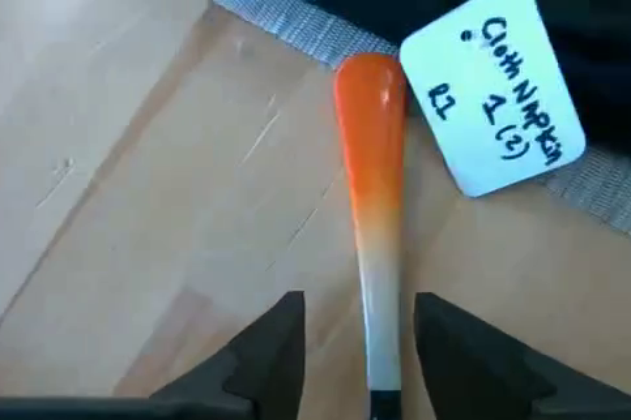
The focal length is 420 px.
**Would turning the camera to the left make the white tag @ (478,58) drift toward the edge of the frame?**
yes

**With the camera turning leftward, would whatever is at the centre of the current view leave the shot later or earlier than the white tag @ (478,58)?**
later

